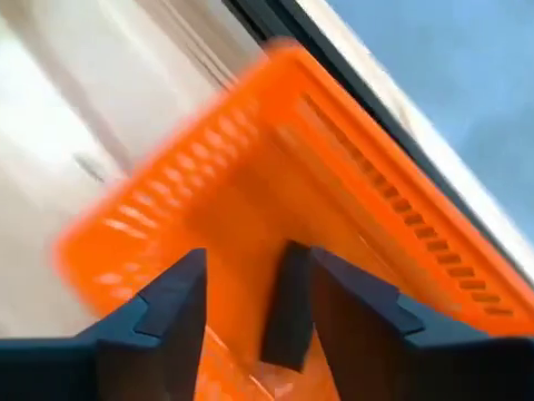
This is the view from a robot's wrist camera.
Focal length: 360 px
Input: how far the orange basket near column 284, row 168 from gripper fingers
Measure in millimeters. Just the number.
Output: 76
